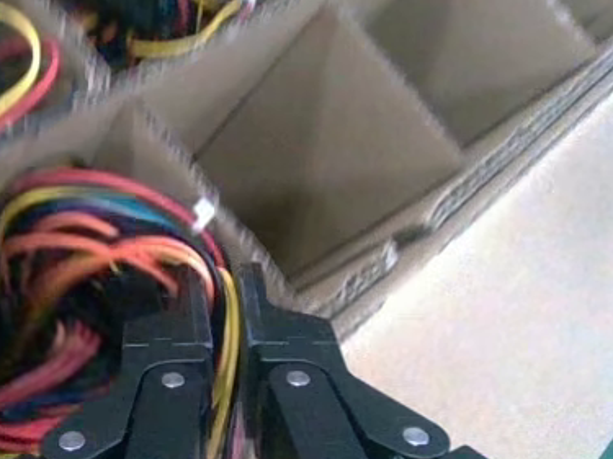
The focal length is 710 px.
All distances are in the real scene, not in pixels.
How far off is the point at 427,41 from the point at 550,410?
7.04 inches

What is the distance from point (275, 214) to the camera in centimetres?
32.7

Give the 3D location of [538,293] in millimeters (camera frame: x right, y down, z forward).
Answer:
(77, 22, 259)

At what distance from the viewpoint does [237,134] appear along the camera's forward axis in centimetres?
31.4

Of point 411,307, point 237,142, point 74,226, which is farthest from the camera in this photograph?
point 237,142

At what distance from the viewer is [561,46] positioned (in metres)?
0.322

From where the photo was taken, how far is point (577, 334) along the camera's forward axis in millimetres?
281

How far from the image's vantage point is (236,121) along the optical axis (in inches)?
12.23

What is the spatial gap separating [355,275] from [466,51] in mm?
174

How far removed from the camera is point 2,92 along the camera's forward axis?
19.8 cm

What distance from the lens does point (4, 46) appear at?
7.59 inches

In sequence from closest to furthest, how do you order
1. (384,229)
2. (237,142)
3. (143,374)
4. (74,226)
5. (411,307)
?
1. (143,374)
2. (74,226)
3. (411,307)
4. (384,229)
5. (237,142)

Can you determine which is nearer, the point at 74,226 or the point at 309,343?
the point at 309,343

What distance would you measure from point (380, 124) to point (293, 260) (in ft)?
0.282

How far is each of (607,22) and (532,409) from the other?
0.692 ft

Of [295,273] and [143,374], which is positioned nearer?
[143,374]

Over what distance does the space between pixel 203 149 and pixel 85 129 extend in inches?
5.39

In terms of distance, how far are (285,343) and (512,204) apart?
0.446 feet

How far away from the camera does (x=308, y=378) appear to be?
121 millimetres

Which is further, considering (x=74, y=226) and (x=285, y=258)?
(x=285, y=258)

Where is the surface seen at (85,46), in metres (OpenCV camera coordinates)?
(-0.061, -0.051, 0.193)

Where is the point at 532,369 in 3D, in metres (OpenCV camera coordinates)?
(0.076, 0.049, 0.258)

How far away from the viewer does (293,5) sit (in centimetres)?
24.0
